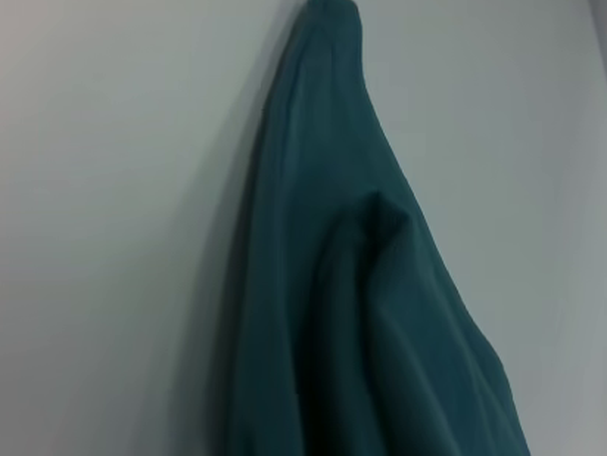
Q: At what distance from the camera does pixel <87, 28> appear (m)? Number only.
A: 0.185
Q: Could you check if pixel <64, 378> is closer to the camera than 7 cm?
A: No
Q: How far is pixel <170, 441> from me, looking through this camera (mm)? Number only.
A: 186
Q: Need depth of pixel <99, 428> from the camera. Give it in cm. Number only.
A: 16.7
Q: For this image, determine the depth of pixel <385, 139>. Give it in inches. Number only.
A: 12.3
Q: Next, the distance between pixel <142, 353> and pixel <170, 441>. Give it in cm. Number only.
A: 2.0
